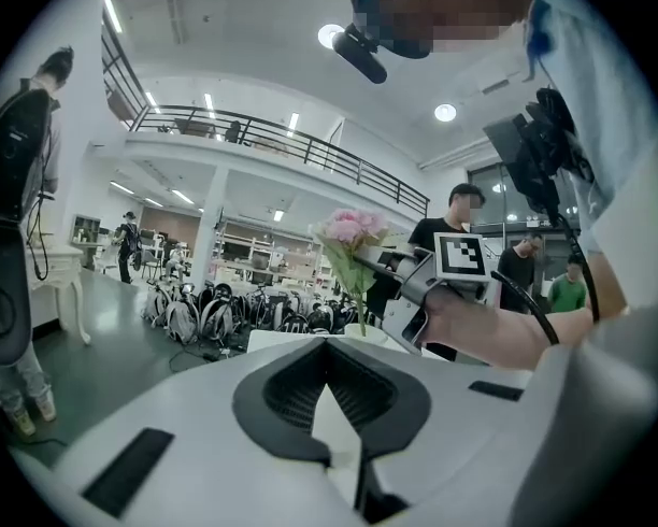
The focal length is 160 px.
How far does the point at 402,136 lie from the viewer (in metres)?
3.653

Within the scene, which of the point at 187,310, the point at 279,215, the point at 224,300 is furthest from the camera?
the point at 279,215

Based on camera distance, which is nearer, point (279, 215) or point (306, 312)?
point (306, 312)

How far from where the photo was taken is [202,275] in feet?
6.965

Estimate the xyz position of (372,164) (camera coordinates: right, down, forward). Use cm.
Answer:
(110.3, -248.9, 361.6)

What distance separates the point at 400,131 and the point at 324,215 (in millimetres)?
3267

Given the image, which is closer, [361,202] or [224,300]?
[224,300]

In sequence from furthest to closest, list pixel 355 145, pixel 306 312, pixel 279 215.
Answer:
pixel 279 215, pixel 355 145, pixel 306 312

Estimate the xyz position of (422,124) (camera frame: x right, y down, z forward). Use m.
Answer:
(2.526, -3.717, 3.189)

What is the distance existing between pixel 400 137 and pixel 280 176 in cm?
372.9

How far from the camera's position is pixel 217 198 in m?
2.177

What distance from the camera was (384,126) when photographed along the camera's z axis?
11.345ft

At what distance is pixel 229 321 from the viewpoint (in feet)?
5.057

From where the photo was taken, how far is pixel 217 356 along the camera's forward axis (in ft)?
3.797

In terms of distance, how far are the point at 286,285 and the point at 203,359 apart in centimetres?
243.4

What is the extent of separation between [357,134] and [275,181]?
2.610 metres

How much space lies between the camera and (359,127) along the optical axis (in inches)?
136.08

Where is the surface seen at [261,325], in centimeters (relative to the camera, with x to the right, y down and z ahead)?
(-81.0, 75.5, 181.6)

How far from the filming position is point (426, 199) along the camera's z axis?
4.236 metres

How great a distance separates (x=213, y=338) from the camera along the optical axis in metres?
1.328

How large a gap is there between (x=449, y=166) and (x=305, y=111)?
14.765 ft

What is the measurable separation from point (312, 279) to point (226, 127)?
353.6 cm

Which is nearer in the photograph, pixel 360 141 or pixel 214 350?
pixel 214 350
